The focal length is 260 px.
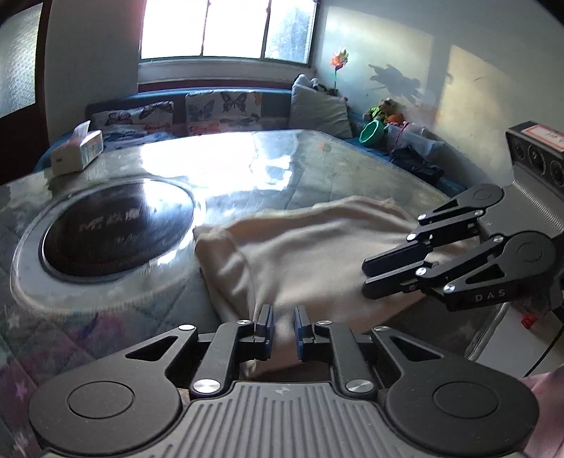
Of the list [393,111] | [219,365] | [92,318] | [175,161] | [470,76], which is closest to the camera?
[219,365]

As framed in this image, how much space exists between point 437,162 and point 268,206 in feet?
6.860

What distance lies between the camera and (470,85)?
4.383 ft

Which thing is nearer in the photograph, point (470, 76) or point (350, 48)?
point (470, 76)

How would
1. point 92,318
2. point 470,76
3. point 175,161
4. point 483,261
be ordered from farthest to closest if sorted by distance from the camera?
point 470,76
point 175,161
point 92,318
point 483,261

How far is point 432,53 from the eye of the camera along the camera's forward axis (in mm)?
1479

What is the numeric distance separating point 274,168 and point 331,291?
1.062 ft

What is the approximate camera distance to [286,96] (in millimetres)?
2022

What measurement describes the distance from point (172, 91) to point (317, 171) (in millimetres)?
1768

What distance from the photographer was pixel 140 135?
4.654 feet

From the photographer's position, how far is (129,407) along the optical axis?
46 millimetres

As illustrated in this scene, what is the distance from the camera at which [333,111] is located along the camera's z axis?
2134 millimetres

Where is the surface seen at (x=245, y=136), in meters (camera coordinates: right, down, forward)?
(-0.102, -0.291, 0.638)

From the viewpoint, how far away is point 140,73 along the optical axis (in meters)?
1.789

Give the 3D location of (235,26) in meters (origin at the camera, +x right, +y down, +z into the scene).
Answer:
(-0.527, -2.430, 2.072)

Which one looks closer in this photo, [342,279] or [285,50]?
[342,279]

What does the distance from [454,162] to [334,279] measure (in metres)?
2.141

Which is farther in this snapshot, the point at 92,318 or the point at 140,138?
the point at 140,138

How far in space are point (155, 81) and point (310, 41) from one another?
2.017 meters

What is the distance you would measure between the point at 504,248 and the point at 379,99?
2.600m

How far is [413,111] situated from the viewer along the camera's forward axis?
6.174ft

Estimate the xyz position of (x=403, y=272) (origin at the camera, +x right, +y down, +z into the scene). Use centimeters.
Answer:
(8.7, 1.8, 17.7)

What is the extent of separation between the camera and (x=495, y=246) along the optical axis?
5.32 inches
